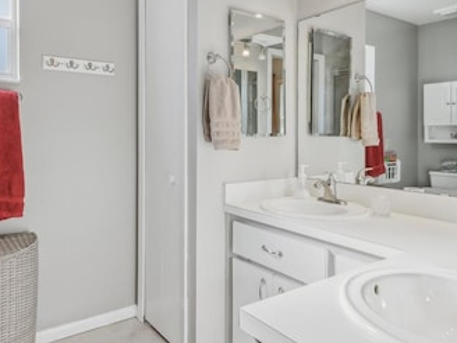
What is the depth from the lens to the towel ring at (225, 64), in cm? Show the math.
Edge pixels: (205, 57), (234, 70)
Actual size across the view ~ 16.4 cm
Apparent size = sqrt((234 - 205)**2 + (70 - 57)**2) = 32 px
Focal length ~ 360 px
Distance = focal length * actual size / apparent size = 360 * 16.4 / 32 = 184.5 cm
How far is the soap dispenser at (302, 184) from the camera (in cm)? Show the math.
Edge pixels: (301, 164), (301, 199)
Actual size across the view ~ 20.0 cm
Apparent size = 199 - 164 = 35 px
Distance = focal length * actual size / apparent size = 360 * 20.0 / 35 = 205.7 cm
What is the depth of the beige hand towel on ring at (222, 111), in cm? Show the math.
Edge pixels: (221, 74), (221, 149)
Actual size across the view ~ 38.2 cm
Apparent size = 149 - 74 = 75 px
Distance = focal length * actual size / apparent size = 360 * 38.2 / 75 = 183.4 cm
